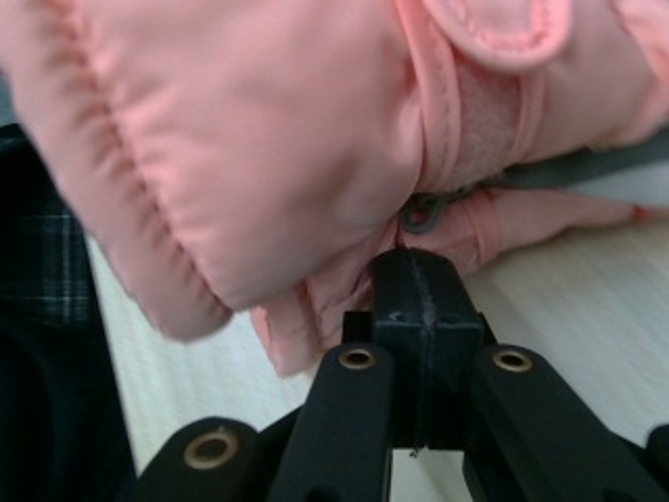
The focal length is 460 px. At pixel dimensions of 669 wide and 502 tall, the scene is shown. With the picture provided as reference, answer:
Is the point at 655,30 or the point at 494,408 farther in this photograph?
the point at 655,30

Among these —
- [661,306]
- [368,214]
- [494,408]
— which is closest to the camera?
[494,408]

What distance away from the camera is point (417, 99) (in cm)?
8.9

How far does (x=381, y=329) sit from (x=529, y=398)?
0.079ft

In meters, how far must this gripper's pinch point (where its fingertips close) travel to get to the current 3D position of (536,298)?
0.040

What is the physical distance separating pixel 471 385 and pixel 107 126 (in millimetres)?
67

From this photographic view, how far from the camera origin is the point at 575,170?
0.399 feet

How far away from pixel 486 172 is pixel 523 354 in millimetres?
49

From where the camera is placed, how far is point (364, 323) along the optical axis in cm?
8.4

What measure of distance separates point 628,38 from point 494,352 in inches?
3.17

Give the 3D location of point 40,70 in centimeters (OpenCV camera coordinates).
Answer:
(-4.0, -2.5, 6.5)

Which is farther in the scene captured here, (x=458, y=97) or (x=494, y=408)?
(x=458, y=97)

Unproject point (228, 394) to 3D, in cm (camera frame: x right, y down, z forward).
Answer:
(-3.0, 4.1, 13.2)

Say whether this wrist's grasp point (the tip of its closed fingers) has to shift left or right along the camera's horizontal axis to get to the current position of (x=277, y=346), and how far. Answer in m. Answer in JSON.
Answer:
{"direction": "left", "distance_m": 0.028}

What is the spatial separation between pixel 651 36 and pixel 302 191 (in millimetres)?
89

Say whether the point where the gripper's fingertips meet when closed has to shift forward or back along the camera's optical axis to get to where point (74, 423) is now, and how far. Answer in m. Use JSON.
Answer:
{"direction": "forward", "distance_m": 0.123}

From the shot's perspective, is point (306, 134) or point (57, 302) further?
point (57, 302)

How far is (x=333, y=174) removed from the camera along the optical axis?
0.291ft

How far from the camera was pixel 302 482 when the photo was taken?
48mm

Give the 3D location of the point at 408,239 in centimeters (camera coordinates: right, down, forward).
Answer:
(1.6, -0.3, 9.9)

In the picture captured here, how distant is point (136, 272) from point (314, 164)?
0.118ft

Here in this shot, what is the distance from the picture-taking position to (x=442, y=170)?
0.097m

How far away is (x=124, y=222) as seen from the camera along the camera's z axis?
7.2 centimetres

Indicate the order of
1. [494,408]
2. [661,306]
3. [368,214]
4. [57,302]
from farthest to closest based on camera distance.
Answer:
[57,302] → [661,306] → [368,214] → [494,408]

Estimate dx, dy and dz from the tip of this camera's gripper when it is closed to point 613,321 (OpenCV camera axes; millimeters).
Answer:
(56, 12, 0)

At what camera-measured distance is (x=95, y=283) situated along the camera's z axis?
0.876 feet

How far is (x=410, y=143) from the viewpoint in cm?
9.1
